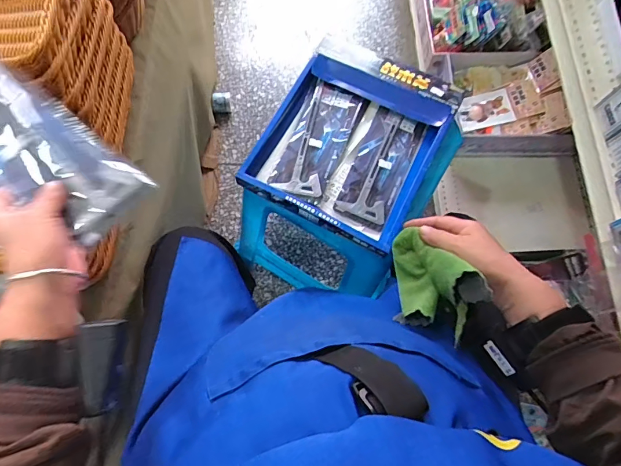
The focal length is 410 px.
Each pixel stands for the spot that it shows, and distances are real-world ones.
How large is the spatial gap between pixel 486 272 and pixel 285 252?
73.6 centimetres

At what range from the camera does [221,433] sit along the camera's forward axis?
0.299 metres

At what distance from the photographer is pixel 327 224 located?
0.640 meters

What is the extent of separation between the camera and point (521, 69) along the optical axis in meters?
1.200

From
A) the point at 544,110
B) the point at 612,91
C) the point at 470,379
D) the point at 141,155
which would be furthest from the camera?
the point at 544,110

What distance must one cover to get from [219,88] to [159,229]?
72.1 centimetres

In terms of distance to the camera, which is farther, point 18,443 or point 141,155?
point 141,155

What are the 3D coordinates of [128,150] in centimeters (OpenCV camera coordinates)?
(-32.4, -14.7, 71.5)

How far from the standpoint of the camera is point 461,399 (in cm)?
33.4

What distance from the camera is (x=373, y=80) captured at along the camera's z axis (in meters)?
0.736

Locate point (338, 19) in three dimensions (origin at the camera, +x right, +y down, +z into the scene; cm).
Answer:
(9.6, -76.6, 150.4)

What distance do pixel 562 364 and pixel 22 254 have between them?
0.466 metres

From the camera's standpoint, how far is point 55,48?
0.484m

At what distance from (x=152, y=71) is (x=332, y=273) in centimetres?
65.4

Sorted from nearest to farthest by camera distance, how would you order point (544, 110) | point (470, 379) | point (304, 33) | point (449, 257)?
point (470, 379)
point (449, 257)
point (544, 110)
point (304, 33)

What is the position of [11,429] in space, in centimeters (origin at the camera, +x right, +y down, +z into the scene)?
(-20.1, 13.2, 26.3)

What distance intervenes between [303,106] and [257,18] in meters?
0.929

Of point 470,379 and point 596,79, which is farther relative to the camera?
point 596,79

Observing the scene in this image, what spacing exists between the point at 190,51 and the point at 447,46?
690mm

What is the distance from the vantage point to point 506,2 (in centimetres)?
120.7

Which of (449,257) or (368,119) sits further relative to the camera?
(368,119)

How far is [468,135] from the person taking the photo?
1.134 meters

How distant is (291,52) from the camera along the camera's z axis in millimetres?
1404
